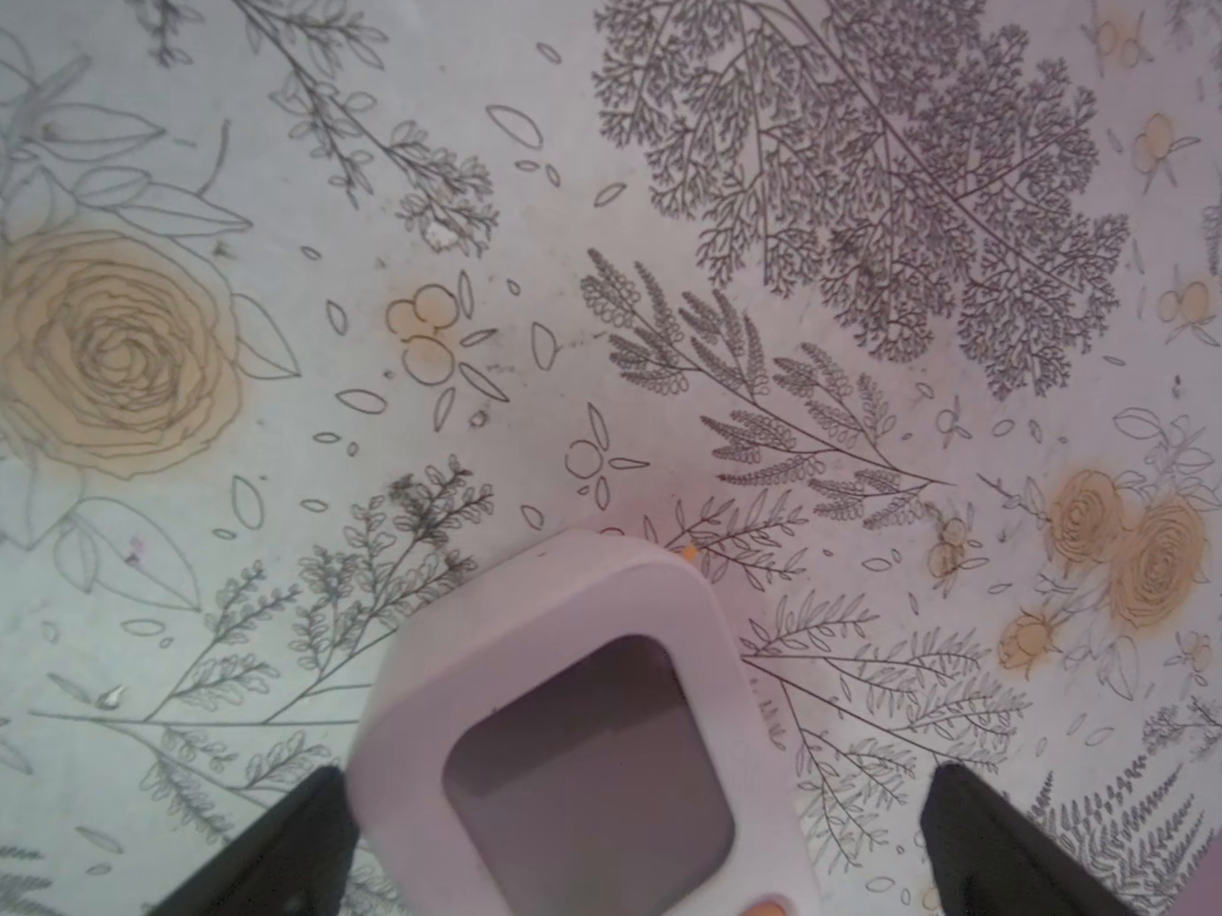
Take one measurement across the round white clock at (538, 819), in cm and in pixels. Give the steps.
True size ≈ 6.6 cm
Opposite edges: (395, 880), (763, 725)
Size in pixels = √((763 - 395)² + (880 - 725)²) = 399 px
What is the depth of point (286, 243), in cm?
10.6
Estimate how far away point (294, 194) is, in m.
0.105
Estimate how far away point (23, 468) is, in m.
0.101
